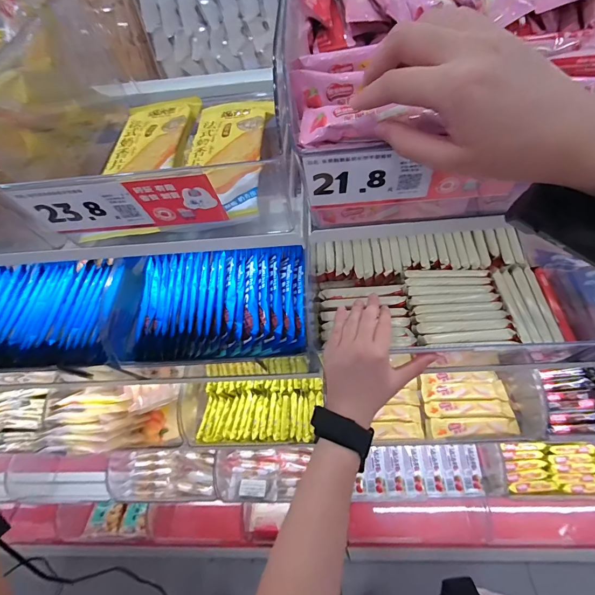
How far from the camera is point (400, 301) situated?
1.503 ft

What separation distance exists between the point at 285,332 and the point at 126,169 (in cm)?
25.6

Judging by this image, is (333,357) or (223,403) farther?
(223,403)

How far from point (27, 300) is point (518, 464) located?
3.147 feet

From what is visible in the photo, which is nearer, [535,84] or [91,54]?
[535,84]

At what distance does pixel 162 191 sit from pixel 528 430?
27.84 inches

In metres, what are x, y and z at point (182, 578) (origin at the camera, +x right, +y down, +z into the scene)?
(-0.384, 0.942, 1.262)

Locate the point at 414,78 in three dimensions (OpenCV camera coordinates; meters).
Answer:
(0.062, -0.116, 0.163)

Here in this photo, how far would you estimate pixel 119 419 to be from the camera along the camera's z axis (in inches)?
24.79

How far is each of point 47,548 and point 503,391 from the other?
52.35 inches

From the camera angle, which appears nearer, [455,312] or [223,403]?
[455,312]

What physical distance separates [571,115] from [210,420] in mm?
666

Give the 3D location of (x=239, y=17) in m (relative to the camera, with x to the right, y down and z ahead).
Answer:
(-0.087, -0.427, 0.476)

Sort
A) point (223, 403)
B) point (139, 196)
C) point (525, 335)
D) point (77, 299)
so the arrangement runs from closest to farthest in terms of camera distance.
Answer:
point (139, 196), point (525, 335), point (77, 299), point (223, 403)

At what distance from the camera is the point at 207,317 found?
40.6 cm

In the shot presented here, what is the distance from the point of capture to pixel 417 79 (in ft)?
0.534

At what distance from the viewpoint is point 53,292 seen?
1.534ft

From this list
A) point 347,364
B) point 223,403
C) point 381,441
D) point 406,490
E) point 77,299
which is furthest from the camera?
point 406,490

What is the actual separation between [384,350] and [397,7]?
0.312 m

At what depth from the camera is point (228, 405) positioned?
2.197ft

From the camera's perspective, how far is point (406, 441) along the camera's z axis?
607 millimetres

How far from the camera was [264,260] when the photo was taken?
444 millimetres

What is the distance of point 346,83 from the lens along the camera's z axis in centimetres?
23.6
